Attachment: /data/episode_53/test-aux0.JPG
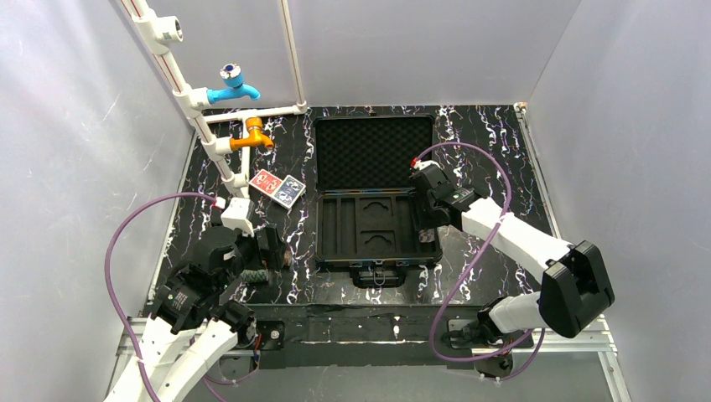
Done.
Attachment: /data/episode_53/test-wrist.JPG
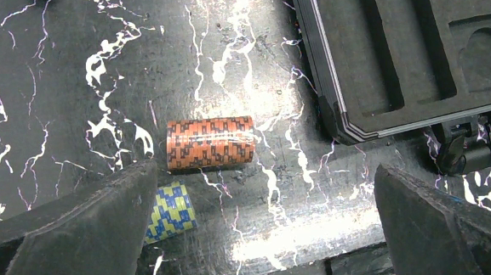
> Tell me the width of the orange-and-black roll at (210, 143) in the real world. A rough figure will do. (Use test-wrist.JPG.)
Approximately 0.04m.
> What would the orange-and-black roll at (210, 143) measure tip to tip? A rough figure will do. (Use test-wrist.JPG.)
I'd say 0.07m.
